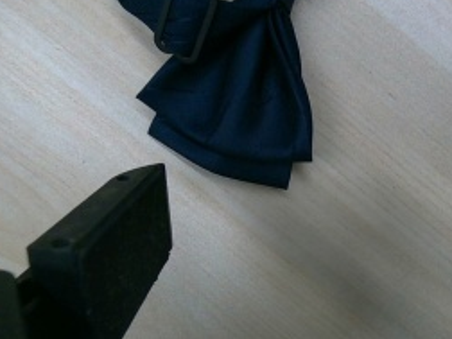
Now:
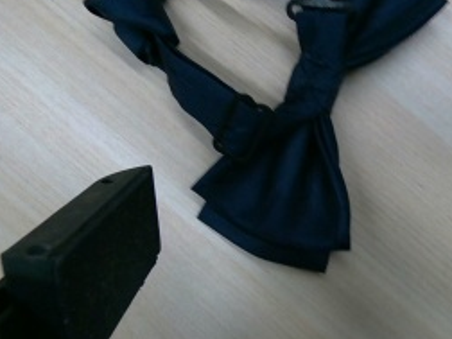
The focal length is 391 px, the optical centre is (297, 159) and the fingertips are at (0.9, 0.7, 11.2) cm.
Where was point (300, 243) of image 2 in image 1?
[258, 154]
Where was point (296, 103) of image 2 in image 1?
out of view
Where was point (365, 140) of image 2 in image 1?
[330, 46]
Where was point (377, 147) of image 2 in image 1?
[344, 54]
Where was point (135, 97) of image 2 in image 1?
[74, 2]
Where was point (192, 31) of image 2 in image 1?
out of view
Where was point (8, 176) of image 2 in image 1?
out of view
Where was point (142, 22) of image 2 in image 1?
out of view
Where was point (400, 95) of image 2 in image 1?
out of view
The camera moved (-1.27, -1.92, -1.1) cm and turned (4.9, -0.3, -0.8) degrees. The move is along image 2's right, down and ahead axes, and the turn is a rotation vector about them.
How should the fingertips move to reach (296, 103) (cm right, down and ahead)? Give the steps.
In image 1: out of view, so can't triangulate
Depth by eye ≈ 14.0 cm
Right of the camera = (x - centre x) * depth / focal length = (296 - 297) * 14.0 / 391 = 0.0 cm
Down from the camera = (y - centre y) * depth / focal length = (103 - 159) * 14.0 / 391 = -2.0 cm
Offset = (right, down, depth) - fingertips = (0.0, -2.0, 14.0) - (0.9, 0.7, 11.2) = (-0.9, -2.7, 2.8) cm
Between the fingers? no
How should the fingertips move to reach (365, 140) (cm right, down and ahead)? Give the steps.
In image 1: (330, 46)
Lens distortion: small
With the camera's turn undone = (330, 46) rotated by (-4.9, 0.3, 0.8) degrees = (333, 82)
Shift in y = 82 - 140 = -58 px
Pixels from centre = 82 - 159 = -77 px
Depth = (focal length * move down - pixels from centre * move ahead) / shift = (391 * (-1.92) - (-77) * (-1.1)) / (-58) = (-750.72 - 84.7) / (-58) = -835.42 / (-58) = 14.4 cm
Right of the camera = (x - centre x) * depth / focal length = (365 - 297) * 14.4 / 391 = 2.5 cm
Down from the camera = (y - centre y) * depth / focal length = (140 - 159) * 14.4 / 391 = -0.7 cm
Offset = (right, down, depth) - fingertips = (2.5, -0.7, 14.4) - (0.9, 0.7, 11.2) = (1.6, -1.4, 3.2) cm
Between the fingers? no
